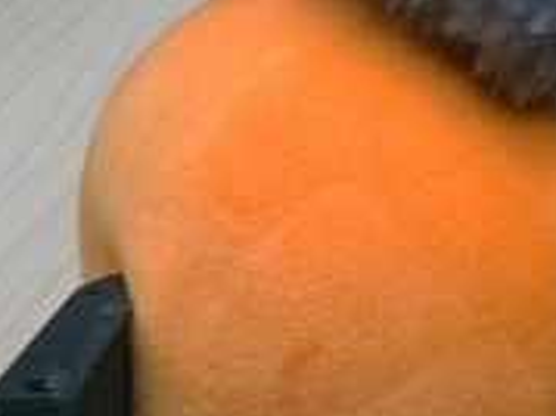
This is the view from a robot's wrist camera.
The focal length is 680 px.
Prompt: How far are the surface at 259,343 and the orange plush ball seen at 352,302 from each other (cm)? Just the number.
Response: 1.2

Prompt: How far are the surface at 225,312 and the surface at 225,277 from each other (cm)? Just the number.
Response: 0.4

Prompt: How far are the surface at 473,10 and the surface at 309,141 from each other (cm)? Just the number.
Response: 2.9

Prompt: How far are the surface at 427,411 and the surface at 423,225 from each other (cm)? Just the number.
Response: 2.2

